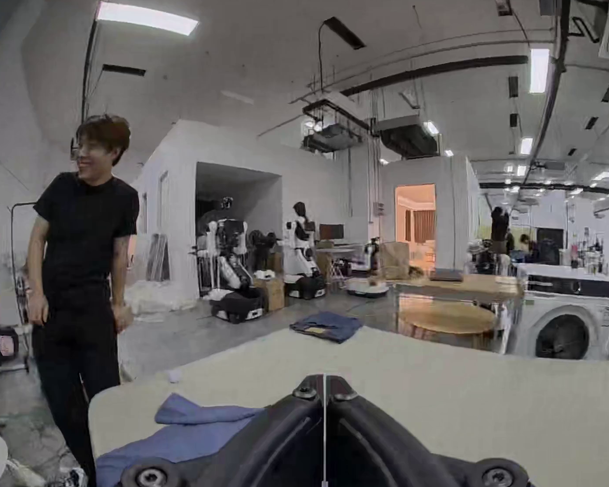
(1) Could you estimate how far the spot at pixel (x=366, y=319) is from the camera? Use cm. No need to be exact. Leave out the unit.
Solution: 286
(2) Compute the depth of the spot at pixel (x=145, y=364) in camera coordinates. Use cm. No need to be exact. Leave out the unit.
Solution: 183
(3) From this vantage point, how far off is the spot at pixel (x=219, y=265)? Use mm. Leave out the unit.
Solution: 3055
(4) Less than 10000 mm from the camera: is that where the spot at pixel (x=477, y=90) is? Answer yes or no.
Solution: Yes.
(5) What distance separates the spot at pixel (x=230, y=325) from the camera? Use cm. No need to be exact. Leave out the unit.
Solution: 285
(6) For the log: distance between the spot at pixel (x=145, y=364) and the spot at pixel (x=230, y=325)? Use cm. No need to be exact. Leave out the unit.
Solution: 119
